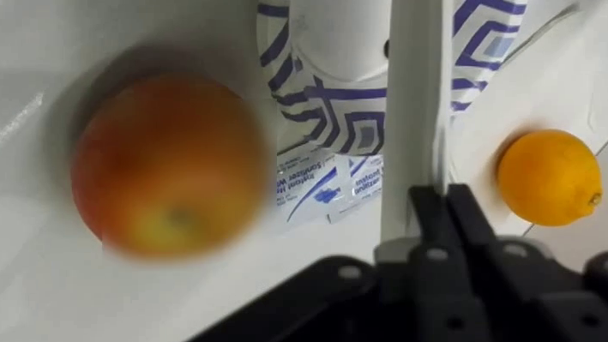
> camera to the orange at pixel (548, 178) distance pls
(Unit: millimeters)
401 mm.
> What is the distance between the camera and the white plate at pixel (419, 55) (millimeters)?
169 mm.
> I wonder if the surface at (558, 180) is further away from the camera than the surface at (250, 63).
Yes.
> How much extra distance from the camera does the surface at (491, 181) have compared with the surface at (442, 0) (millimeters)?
283 mm.
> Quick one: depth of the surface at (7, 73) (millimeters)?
243 mm.
